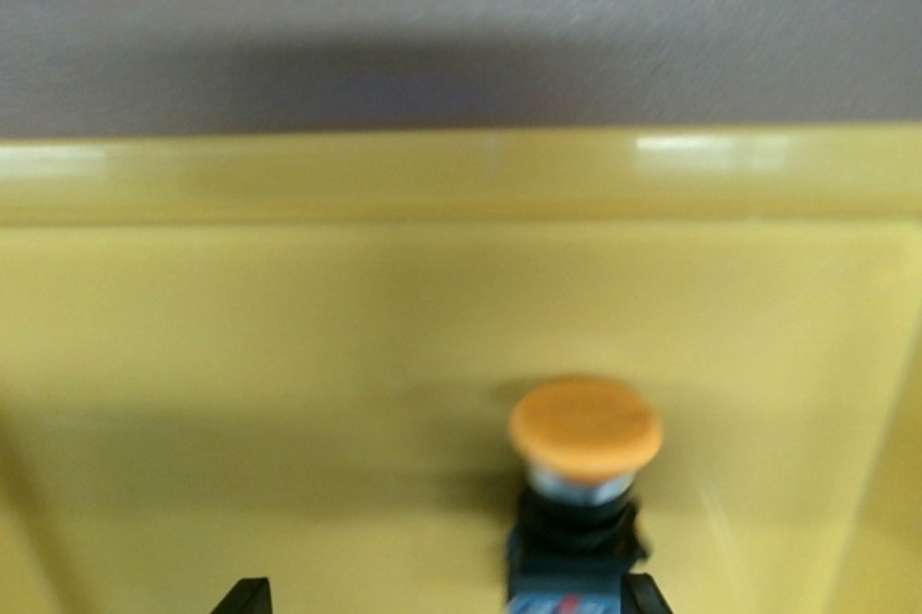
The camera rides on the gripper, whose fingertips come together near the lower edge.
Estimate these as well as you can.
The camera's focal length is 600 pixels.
I need the offset from my fingertips to the orange-yellow cap along my own left/right, up/down and forward/back axes. Round it. Say it as you would aloud. Four centimetres to the right, four centimetres up and one centimetre back.
